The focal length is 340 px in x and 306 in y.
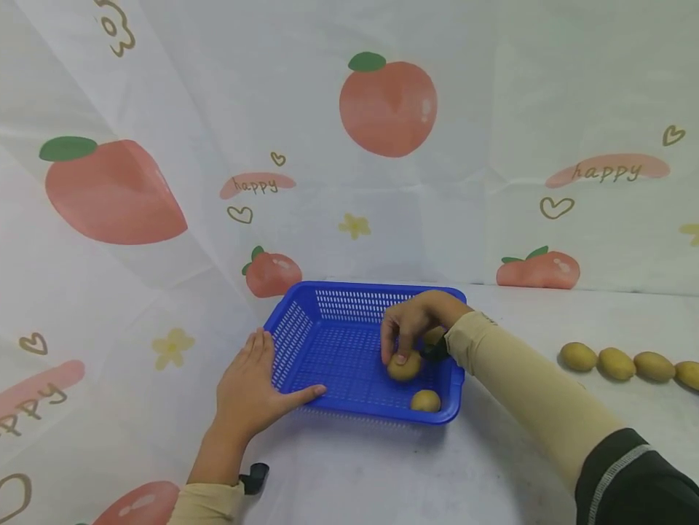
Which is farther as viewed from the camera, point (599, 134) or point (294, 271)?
point (294, 271)

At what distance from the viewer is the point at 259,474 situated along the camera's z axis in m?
0.49

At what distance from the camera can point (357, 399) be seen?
1.874ft

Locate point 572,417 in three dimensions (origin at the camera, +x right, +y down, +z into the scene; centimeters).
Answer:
(22.7, 17.6, 32.8)

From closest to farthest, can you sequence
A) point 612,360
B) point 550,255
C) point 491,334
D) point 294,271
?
point 491,334, point 612,360, point 550,255, point 294,271

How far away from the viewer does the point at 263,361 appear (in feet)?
1.75

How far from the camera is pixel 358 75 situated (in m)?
0.50

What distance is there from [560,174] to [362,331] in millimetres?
472

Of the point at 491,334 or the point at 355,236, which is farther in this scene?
the point at 355,236

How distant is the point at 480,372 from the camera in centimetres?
42.8

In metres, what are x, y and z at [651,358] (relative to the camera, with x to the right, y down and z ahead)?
(0.459, 0.161, 0.479)

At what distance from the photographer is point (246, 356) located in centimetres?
55.3

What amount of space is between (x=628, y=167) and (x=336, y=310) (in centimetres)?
56.8

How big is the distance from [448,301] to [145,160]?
46.0 cm

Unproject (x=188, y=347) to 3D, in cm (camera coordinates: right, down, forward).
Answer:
(-26.3, 15.4, 58.2)

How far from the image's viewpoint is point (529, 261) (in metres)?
0.64

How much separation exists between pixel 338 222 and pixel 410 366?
1.160 ft

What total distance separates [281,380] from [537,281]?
546 millimetres

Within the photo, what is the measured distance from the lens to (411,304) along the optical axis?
519 millimetres

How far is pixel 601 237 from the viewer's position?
0.56 meters

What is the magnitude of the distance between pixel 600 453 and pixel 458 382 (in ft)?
0.62

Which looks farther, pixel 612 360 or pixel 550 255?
pixel 550 255

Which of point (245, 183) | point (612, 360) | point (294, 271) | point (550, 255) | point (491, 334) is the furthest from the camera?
point (294, 271)
